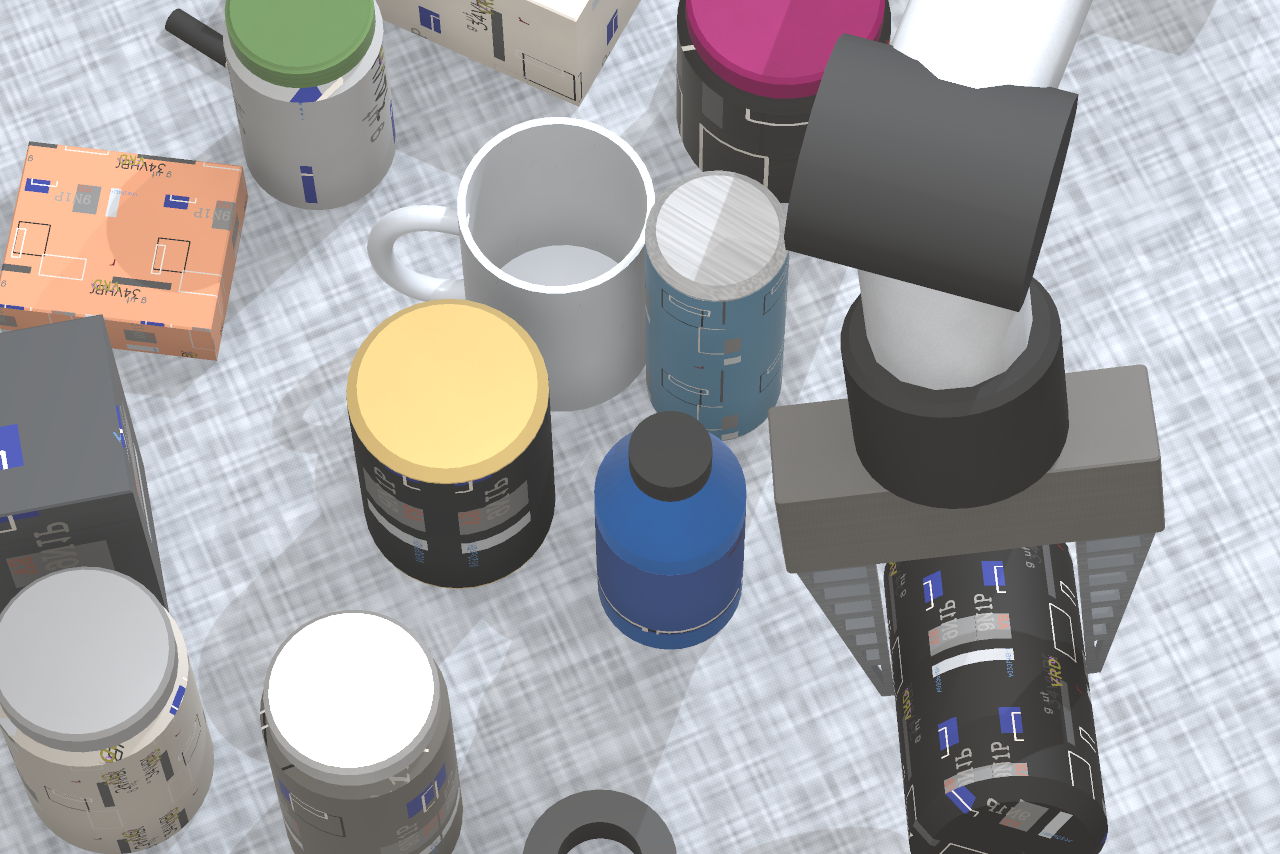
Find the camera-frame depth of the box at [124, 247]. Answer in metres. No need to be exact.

1.7

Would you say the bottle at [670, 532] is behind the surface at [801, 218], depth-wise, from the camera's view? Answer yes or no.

Yes

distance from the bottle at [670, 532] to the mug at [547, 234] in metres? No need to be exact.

0.2

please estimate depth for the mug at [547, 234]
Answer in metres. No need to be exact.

1.7

